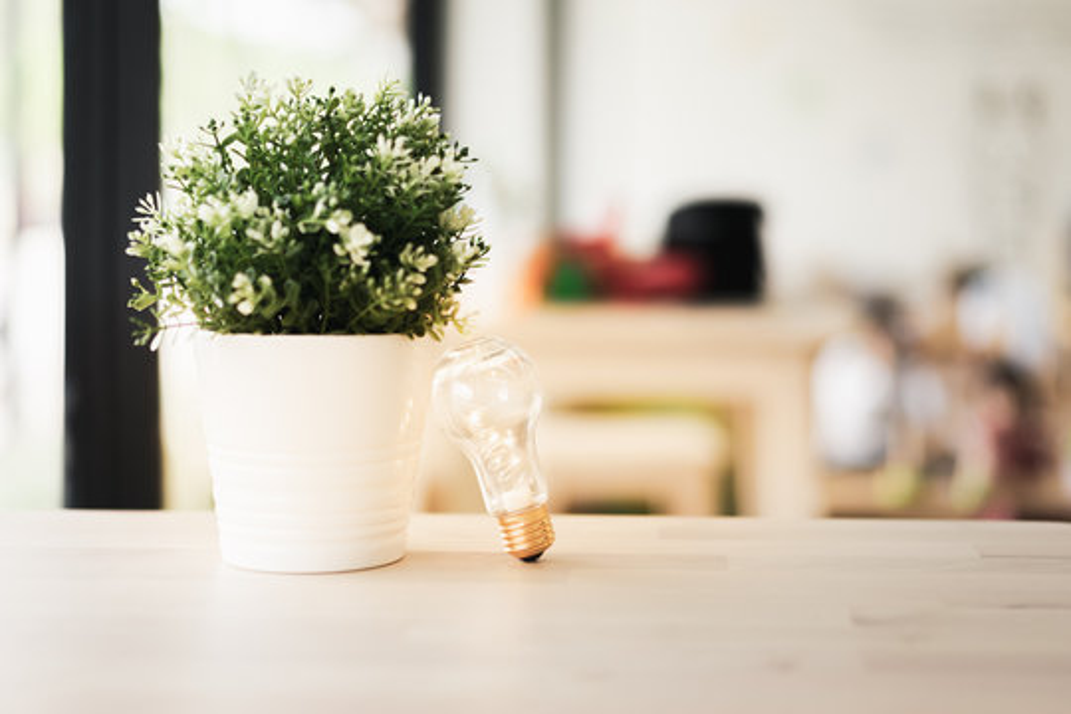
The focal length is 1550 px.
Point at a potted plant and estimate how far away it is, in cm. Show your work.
Location: (312, 312)
Opposite edges: (304, 570), (308, 82)
Apparent size = sqrt((308 - 304)^2 + (570 - 82)^2) = 488 px
Physical size ≈ 23.6 cm
Distance = focal length * physical size / apparent size = 1550 * 23.6 / 488 = 75.0 cm
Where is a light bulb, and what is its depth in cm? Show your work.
Location: (498, 435)
Opposite edges: (471, 342), (534, 560)
Apparent size = sqrt((534 - 471)^2 + (560 - 342)^2) = 227 px
Physical size ≈ 11.5 cm
Distance = focal length * physical size / apparent size = 1550 * 11.5 / 227 = 78.5 cm
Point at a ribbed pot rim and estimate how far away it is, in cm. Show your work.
Location: (304, 338)
Opposite edges: (199, 332), (429, 338)
Apparent size = sqrt((429 - 199)^2 + (338 - 332)^2) = 230 px
Physical size ≈ 11.2 cm
Distance = focal length * physical size / apparent size = 1550 * 11.2 / 230 = 75.5 cm
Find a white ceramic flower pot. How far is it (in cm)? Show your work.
Location: (312, 447)
Opposite edges: (304, 336), (320, 572)
Apparent size = sqrt((320 - 304)^2 + (572 - 336)^2) = 237 px
Physical size ≈ 11.5 cm
Distance = focal length * physical size / apparent size = 1550 * 11.5 / 237 = 75.2 cm
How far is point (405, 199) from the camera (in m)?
0.745
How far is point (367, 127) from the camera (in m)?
0.762
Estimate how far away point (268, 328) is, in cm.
76.0
